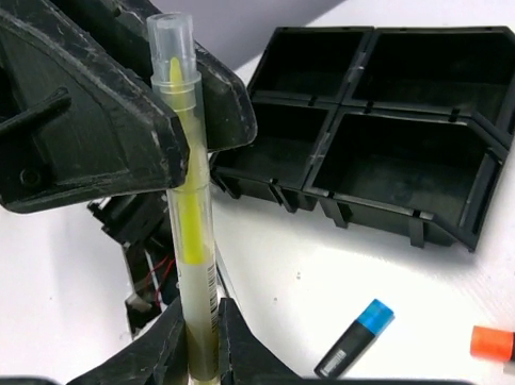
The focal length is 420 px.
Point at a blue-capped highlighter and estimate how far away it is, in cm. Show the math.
Position in the image: (356, 338)
Edges: (343, 333), (364, 351)
Apparent span = √((364 - 343)² + (351 - 333)²) = 28 px
Real span ≈ 2.8 cm
Distance = focal length × real span / apparent span = 420 × 2.8 / 28 = 42.0 cm
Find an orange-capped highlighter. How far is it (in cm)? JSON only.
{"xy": [511, 346], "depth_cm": 37.9}
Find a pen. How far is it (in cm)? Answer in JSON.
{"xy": [192, 203], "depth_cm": 9.6}
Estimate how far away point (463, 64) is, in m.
0.49
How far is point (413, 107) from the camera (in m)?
0.45
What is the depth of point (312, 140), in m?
0.57
